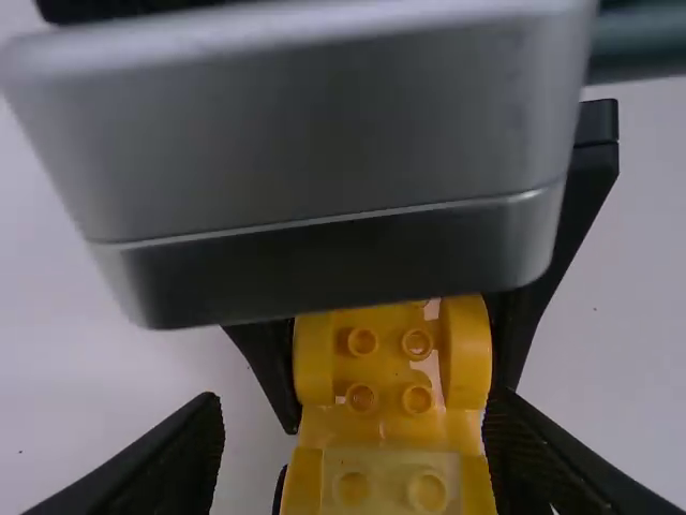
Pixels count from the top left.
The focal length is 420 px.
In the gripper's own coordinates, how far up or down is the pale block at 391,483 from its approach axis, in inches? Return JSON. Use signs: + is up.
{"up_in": -0.7}
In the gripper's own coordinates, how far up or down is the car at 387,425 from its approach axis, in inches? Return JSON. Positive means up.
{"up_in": -0.7}
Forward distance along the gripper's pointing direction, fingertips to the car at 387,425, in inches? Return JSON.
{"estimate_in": 0.5}
